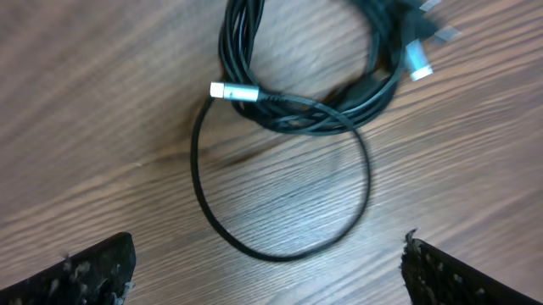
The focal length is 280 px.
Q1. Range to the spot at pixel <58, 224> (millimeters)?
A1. 216 millimeters

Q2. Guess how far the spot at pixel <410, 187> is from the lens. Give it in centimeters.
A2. 22.7 centimeters

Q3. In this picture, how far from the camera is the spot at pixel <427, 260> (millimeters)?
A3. 82 millimeters

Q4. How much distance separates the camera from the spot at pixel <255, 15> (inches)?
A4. 7.1 inches

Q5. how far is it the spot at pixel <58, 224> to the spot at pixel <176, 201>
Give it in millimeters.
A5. 95 millimeters

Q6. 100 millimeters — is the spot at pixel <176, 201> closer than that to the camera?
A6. No

